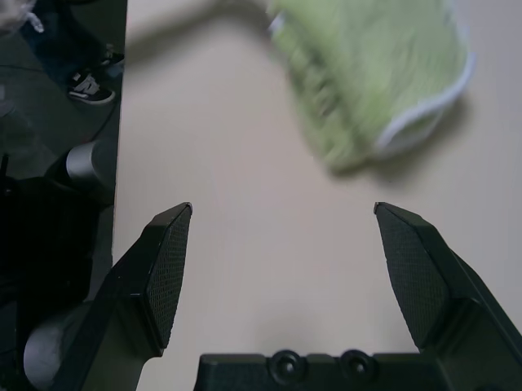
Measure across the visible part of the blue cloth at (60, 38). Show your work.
Physical span ≈ 19.0 cm
Endpoints: (38, 58), (79, 22)
Span in the image = √((79 − 38)² + (58 − 22)²) = 55 px
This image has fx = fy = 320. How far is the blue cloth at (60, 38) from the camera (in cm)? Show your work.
Distance = focal length × physical span / span in the image = 320 × 19.0 / 55 = 110.5 cm
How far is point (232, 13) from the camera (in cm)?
35.7
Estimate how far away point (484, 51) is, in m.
0.246
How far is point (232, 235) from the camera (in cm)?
23.7
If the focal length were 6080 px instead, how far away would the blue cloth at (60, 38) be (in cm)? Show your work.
Distance = focal length × physical span / span in the image = 6080 × 19.0 / 55 = 2100.4 cm
